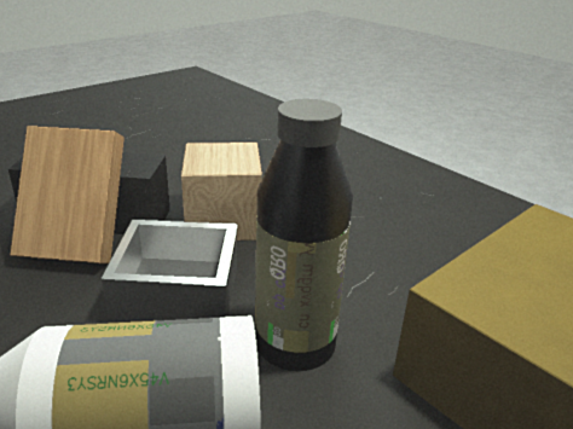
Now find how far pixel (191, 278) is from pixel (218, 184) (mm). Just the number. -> 93
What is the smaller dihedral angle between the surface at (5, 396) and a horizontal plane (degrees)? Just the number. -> 49
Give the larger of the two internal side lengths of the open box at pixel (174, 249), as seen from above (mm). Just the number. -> 63
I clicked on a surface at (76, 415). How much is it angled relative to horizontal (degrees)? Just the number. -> 54
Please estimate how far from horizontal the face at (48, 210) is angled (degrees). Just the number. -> 55
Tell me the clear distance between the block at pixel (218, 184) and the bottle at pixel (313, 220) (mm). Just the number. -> 84
